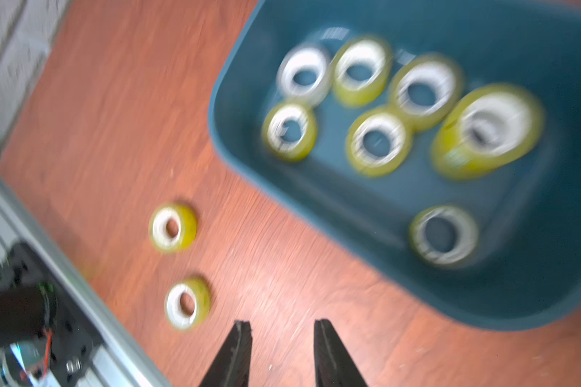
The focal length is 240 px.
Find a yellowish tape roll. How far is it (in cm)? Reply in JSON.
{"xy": [489, 133], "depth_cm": 16.7}
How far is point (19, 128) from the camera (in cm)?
36.9
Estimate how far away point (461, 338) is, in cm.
18.2
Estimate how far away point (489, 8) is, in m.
0.150
